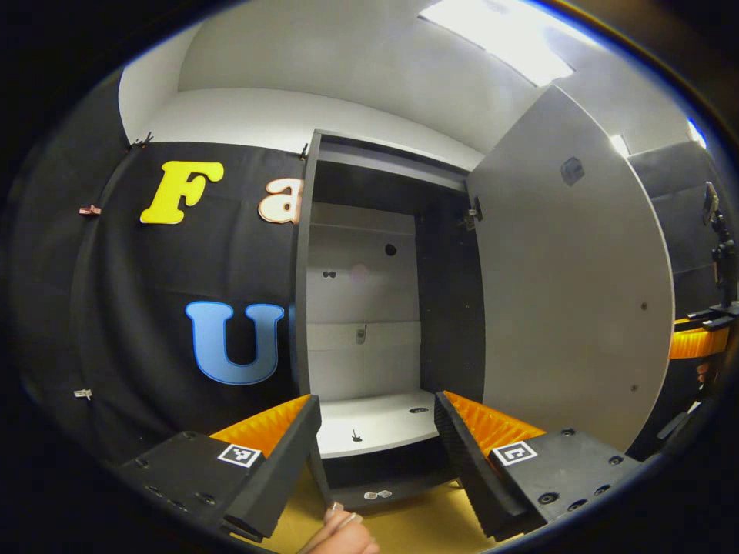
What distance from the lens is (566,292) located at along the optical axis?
28.6 cm

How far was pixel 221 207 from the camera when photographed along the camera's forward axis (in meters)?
0.729

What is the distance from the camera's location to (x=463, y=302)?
528mm

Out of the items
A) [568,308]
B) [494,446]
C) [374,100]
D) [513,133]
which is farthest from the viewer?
[374,100]

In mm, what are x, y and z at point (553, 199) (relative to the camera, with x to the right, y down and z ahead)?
(299, -145, 302)

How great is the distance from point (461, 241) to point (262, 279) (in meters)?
0.604

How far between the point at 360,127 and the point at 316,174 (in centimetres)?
116.2

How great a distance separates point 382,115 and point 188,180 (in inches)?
55.71

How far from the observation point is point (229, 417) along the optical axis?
0.576 metres

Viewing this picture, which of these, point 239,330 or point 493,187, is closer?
point 493,187

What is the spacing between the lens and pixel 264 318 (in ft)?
2.351

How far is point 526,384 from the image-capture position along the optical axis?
1.088 ft

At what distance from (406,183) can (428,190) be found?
0.064 m

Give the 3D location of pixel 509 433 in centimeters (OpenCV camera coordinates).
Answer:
(6.5, 8.3, 7.9)

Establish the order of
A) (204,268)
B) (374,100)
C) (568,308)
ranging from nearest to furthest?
(568,308) < (204,268) < (374,100)

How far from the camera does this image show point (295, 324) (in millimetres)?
308

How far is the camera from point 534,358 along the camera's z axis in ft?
1.074

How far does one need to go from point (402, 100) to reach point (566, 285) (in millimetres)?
1873

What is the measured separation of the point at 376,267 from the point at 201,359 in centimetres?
63.4

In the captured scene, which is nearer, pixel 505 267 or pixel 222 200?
pixel 505 267

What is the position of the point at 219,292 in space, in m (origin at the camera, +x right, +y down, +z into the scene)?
(-0.472, 0.055, 0.669)

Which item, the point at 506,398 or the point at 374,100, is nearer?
the point at 506,398

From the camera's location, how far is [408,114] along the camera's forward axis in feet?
4.962
